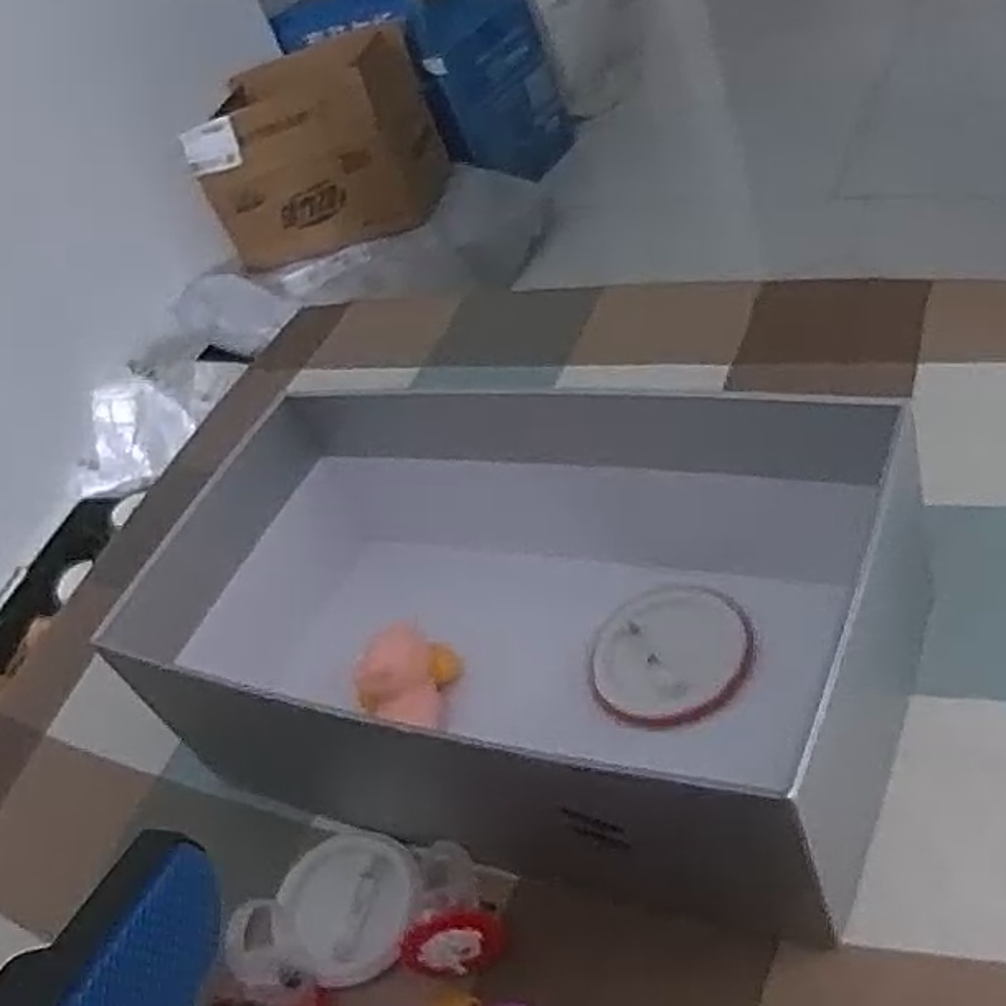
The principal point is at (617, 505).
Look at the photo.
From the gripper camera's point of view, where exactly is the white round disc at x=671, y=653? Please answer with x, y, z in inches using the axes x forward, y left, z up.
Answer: 10.1, -0.2, -1.1
